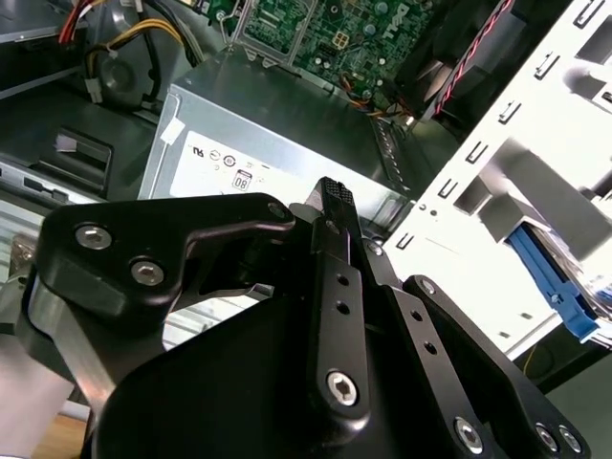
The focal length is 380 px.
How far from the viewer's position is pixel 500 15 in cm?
15.8

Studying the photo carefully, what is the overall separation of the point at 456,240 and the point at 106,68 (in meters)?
0.385

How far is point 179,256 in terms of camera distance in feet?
0.259

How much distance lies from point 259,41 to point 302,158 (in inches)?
5.51

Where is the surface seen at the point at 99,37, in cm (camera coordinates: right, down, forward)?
(-17.0, -15.8, 31.1)

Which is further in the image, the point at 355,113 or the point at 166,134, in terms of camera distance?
the point at 355,113

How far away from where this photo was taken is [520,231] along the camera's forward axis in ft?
1.155

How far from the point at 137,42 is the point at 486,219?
1.211 ft

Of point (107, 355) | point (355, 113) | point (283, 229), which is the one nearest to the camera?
point (107, 355)

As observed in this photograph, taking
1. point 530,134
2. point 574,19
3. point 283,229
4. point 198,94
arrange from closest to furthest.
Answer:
point 283,229 < point 574,19 < point 198,94 < point 530,134

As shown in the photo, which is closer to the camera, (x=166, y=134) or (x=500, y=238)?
(x=166, y=134)

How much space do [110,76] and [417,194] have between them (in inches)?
11.19

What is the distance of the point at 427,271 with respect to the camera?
1.458ft

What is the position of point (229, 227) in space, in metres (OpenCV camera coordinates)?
(-0.019, 0.000, 0.097)

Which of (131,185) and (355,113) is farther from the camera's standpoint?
(355,113)

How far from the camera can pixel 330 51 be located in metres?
0.296

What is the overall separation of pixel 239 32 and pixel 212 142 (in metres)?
0.125

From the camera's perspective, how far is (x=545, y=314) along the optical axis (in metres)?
0.474

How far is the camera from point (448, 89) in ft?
0.567

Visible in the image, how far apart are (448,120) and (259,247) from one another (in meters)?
0.133

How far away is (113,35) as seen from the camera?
311 millimetres

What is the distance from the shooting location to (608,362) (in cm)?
160.9

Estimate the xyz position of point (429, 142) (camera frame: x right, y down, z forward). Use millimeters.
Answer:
(83, -57, 252)
